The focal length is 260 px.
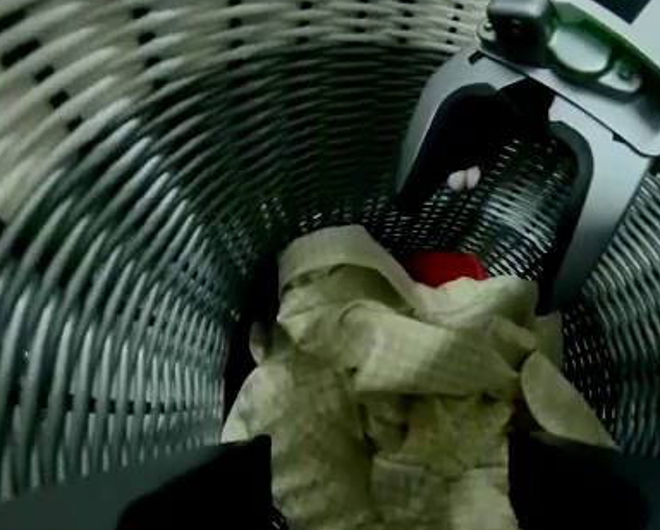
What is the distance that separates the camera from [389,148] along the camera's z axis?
8.40 inches

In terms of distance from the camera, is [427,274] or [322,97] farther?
[427,274]

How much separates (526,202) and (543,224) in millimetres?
29

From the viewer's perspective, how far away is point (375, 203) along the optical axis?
0.816 feet

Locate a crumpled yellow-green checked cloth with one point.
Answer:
[408, 400]

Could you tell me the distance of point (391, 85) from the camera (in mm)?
171

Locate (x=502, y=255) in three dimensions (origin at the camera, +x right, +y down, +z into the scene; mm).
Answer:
(186, -16, 244)

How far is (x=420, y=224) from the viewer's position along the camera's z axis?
26.5cm

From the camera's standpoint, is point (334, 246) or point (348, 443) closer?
point (348, 443)

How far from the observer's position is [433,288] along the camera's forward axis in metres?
0.25

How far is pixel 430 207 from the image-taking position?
10.14 inches

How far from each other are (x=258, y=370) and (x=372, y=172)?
182 millimetres

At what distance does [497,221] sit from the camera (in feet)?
0.79

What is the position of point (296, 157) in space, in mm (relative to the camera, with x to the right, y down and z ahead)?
(-24, -74, 181)

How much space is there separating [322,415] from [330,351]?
0.112 ft

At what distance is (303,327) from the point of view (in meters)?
0.14

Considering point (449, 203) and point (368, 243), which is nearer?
point (368, 243)

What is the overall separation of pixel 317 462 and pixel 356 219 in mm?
205
